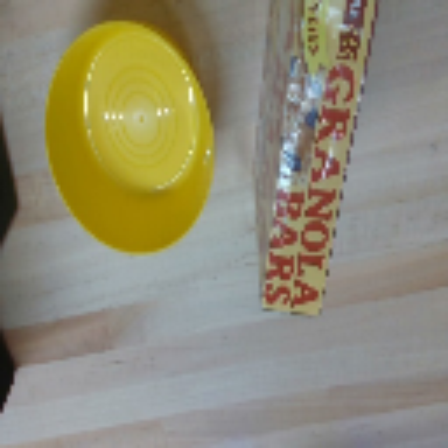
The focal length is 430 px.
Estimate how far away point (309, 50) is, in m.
0.194
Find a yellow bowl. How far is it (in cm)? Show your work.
Location: (131, 134)
Edge pixels: (47, 136), (211, 136)
Span in the image = 211 - 47 = 164 px
Real span ≈ 11.7 cm
Depth = focal length × real span / span in the image = 430 × 11.7 / 164 = 30.7 cm
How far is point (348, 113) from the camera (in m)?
0.203
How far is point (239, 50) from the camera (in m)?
0.314
